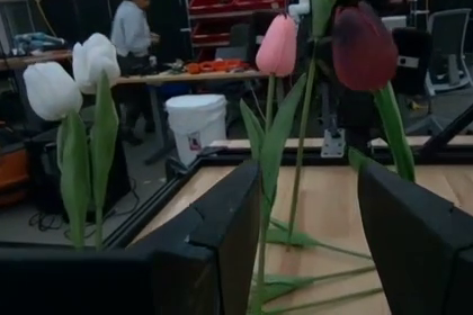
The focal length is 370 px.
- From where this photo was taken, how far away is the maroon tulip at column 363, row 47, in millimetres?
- 179 millimetres
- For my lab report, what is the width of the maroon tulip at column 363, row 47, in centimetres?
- 3.1 centimetres
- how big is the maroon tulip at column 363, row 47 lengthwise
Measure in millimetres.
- 44 millimetres
